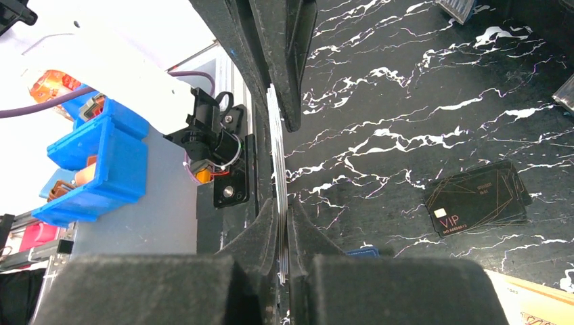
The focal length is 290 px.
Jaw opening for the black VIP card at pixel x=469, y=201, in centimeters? Approx. 5.8 centimeters.
